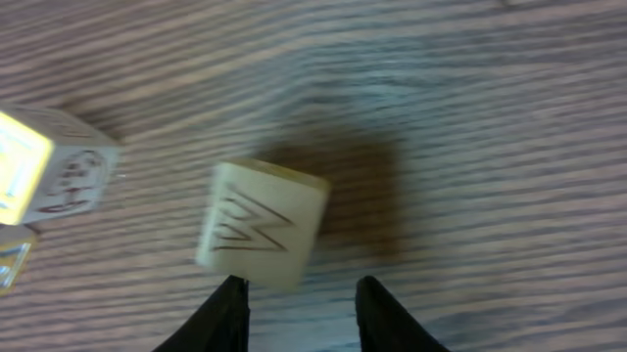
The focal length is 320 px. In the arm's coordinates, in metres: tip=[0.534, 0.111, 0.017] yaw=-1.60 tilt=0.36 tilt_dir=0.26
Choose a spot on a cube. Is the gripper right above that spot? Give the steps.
Cube: at (57, 154)
Spot straight below the gripper: (316, 265)
Gap right in the picture ≈ -0.076 m
Gap up in the picture ≈ 0.041 m
Picture right, in the arm's axes = (cos(yaw), sin(yaw)) = (cos(-1.60), sin(-1.60)) = (-0.029, -1.000)
Picture up, in the arm's axes = (-sin(yaw), cos(yaw)) = (1.000, -0.029)
Move = gap right * picture right + gap up * picture up = -0.076 * (-0.029, -1.000) + 0.041 * (1.000, -0.029) = (0.043, 0.075) m
Target = tip + move = (0.534, 0.111) + (0.043, 0.075) = (0.577, 0.186) m
Length of the move = sqrt(0.043^2 + 0.075^2) = 0.086 m
Lined up (within 0.02 m)? 0.086 >= 0.02, so no
